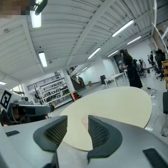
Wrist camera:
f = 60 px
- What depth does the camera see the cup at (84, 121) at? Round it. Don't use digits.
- Twenty-six centimetres
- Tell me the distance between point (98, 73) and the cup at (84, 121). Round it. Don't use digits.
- Five hundred nineteen centimetres
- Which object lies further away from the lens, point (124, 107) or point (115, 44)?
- Point (115, 44)
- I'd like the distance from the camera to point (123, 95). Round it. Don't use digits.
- Fifty-seven centimetres
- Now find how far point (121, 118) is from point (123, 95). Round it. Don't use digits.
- Thirty-five centimetres
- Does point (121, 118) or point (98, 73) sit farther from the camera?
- Point (98, 73)
